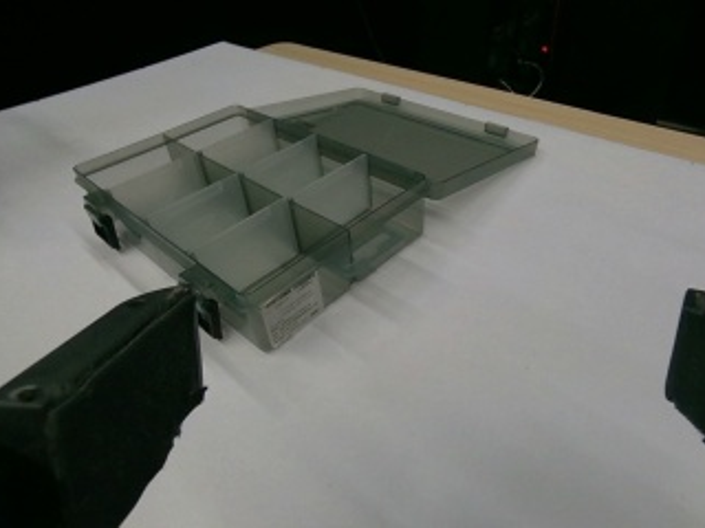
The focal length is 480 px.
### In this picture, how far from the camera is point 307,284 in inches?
9.3

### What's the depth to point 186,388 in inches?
3.3

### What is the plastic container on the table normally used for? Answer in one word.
Storage

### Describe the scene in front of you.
A see-through, smoky grey-green plastic box with dividers sits open on a white surface, its lid folded back behind it. The dark tips of your gripper show at the left and right edges of the view. A strip of light wood runs along the far edge of the surface, and the background is very dark.

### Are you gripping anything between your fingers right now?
No, nothing is held.

